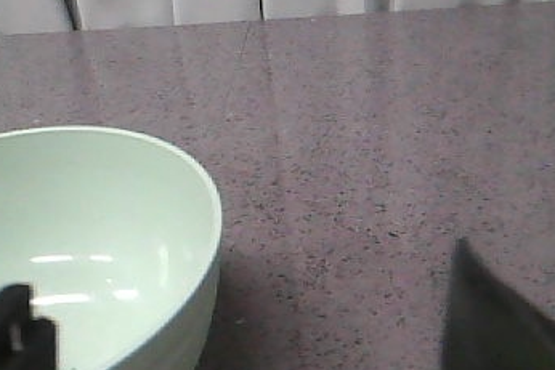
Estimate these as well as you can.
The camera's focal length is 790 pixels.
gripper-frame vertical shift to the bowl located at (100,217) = 12 centimetres down
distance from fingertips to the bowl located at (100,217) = 30 centimetres
